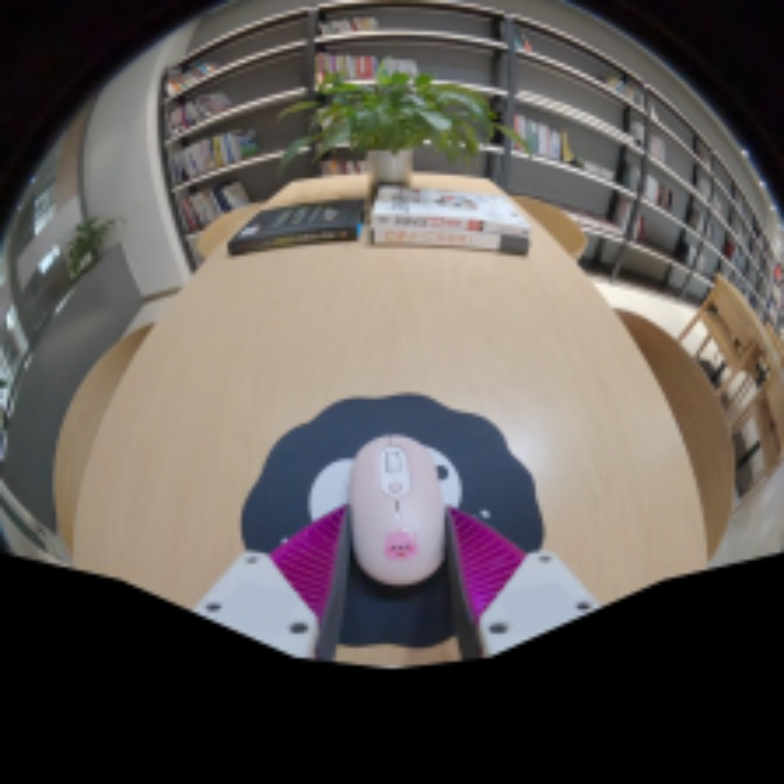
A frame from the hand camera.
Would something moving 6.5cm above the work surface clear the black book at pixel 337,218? Yes
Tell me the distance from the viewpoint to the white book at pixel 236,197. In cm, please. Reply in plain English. Depth: 159cm.
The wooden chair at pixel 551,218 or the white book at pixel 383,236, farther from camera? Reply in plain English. The wooden chair is farther.
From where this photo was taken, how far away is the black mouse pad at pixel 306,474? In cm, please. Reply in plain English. Somewhere near 22cm.
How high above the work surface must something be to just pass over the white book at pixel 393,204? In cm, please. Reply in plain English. It reaches 5cm.
